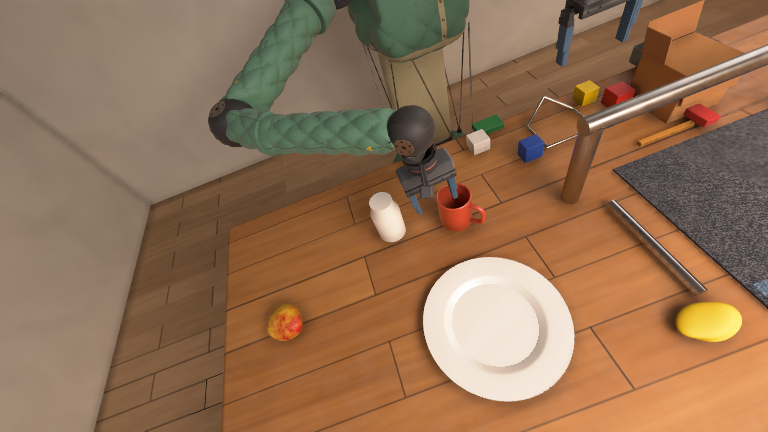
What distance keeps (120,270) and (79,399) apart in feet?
2.441

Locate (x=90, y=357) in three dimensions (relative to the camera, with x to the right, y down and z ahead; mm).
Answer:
(-1497, 721, 1657)

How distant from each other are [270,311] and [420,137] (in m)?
0.560

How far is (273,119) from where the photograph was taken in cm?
69.1

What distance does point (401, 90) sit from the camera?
146.6cm

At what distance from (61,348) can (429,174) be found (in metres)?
1.992

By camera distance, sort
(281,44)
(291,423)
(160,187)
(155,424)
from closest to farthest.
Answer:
(291,423)
(281,44)
(155,424)
(160,187)

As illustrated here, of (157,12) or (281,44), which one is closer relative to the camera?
(281,44)

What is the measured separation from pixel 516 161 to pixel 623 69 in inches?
73.94

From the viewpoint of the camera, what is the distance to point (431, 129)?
1.810 ft

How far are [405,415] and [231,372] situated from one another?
15.94 inches

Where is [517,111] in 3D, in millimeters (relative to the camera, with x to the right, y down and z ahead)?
(868, -680, 2114)

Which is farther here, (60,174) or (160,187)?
(160,187)

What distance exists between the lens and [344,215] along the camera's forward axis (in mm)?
921

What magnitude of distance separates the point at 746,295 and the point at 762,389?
0.159 meters

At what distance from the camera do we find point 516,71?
236.0 cm

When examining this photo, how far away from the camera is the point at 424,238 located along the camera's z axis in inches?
31.91

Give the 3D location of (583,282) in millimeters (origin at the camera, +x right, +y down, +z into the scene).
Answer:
(403, 134, 657)

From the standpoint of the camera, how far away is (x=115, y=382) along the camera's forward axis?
167.9 centimetres

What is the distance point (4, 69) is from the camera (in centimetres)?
166.6

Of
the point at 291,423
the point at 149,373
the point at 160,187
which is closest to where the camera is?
the point at 291,423

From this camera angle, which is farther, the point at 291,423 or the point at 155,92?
the point at 155,92

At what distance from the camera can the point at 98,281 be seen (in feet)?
6.085
